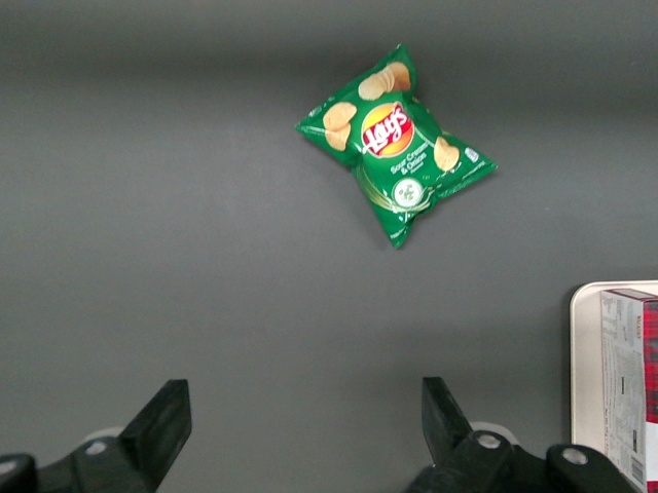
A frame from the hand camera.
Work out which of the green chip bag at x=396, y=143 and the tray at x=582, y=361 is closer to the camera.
The green chip bag

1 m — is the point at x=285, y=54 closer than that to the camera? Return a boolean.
True

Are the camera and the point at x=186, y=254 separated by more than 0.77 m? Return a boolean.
False

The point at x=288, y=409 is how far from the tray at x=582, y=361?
Roughly 0.422 m

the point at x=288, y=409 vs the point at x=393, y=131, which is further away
The point at x=288, y=409

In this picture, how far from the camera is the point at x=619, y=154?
Roughly 0.541 m

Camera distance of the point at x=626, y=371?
Roughly 0.497 m

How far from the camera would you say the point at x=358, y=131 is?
Roughly 0.480 m

